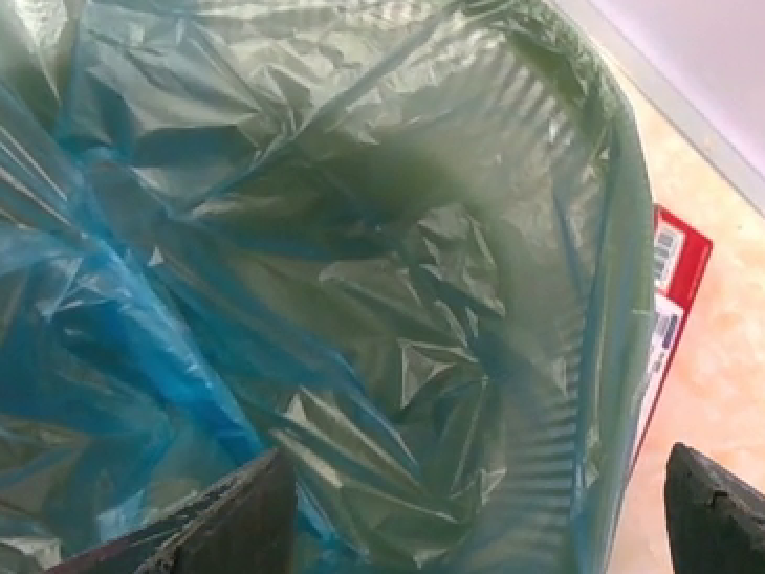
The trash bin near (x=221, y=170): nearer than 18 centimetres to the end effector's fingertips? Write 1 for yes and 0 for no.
1
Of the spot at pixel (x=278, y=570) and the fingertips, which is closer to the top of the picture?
the fingertips
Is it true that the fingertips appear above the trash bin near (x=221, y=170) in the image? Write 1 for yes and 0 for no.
0
